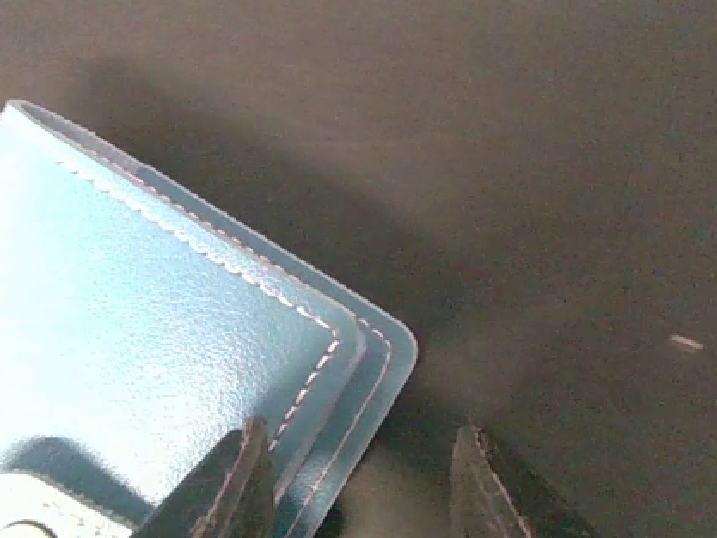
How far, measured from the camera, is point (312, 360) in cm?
10.1

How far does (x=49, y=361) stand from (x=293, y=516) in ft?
0.147

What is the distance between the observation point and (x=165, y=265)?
0.101 m

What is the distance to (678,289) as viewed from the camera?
0.102 metres

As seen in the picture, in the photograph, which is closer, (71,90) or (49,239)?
(49,239)

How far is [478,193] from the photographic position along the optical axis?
4.27 inches

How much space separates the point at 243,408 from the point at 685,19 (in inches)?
3.50

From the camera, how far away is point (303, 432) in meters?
0.102

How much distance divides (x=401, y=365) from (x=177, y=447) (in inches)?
1.43

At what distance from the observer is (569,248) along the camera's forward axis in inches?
4.16

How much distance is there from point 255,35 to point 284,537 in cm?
8.3

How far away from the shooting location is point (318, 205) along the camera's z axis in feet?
0.375

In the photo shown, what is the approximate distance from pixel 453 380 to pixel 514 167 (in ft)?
0.117

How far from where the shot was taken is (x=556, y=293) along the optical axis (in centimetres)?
10.6

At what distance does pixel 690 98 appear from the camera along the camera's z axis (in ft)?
0.332

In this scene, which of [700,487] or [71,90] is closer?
[700,487]

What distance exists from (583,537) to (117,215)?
0.077 metres

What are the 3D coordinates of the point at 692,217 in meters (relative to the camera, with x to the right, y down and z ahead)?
(0.050, -0.008, 0.102)

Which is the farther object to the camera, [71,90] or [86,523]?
[71,90]

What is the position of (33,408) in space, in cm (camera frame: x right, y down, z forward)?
(-5.1, 2.2, 10.4)

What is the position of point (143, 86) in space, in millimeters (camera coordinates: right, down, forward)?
(-39, -34, 121)
